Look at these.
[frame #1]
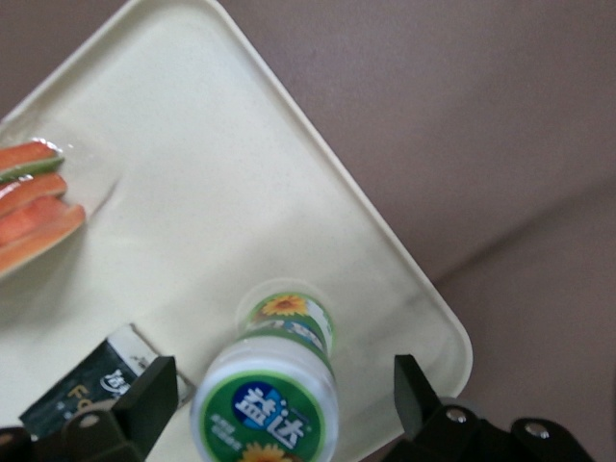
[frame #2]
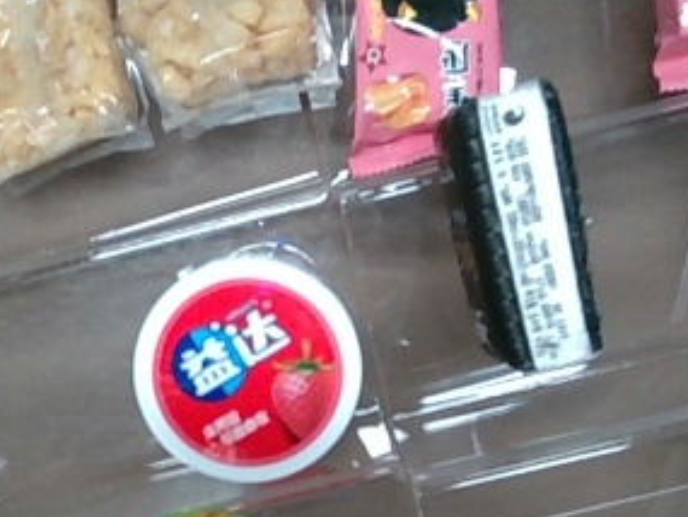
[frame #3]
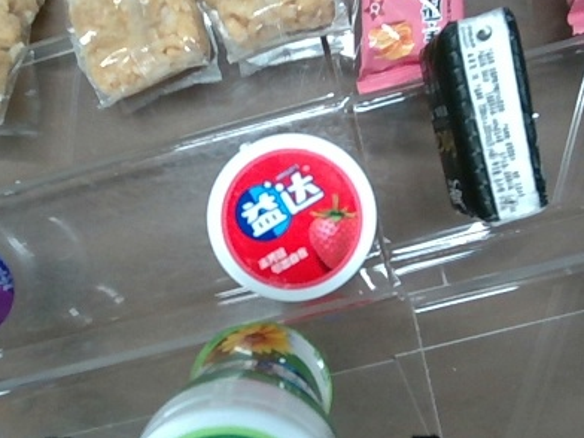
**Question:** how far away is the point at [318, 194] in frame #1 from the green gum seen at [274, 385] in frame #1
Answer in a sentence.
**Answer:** The vector from the green gum seen at [274, 385] in frame #1 to the point at [318, 194] in frame #1 has a length of 10.3 cm.

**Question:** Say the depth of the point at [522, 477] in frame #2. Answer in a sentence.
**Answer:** Measured from the camera, the point at [522, 477] in frame #2 is 38.9 cm away.

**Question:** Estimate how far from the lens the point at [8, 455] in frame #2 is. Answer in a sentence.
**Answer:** Seen from the camera, the point at [8, 455] in frame #2 lies at a depth of 38.2 cm.

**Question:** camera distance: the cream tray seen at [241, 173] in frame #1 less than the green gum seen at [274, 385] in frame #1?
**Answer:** no

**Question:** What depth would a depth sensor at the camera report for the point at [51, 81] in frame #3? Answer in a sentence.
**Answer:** The depth of the point at [51, 81] in frame #3 is 35.2 cm.

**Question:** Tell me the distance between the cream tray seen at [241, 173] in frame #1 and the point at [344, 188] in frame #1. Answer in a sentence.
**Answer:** The Euclidean distance from the cream tray seen at [241, 173] in frame #1 to the point at [344, 188] in frame #1 measures 5.6 cm.

